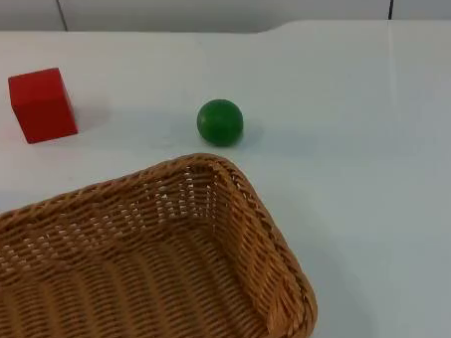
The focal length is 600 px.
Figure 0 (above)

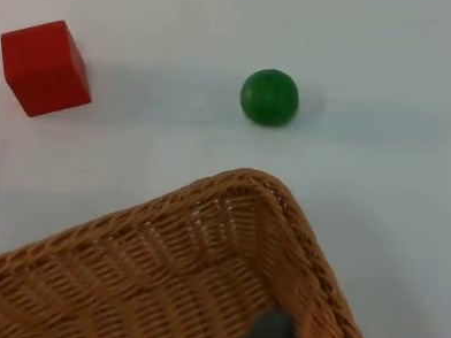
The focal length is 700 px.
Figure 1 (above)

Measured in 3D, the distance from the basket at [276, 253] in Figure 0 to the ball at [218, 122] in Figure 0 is 20.2 centimetres.
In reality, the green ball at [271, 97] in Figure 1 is 4.4 centimetres wide.
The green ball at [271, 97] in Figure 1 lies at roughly 52.4 centimetres from the camera.
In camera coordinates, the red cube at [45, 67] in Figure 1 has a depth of 52.4 centimetres.
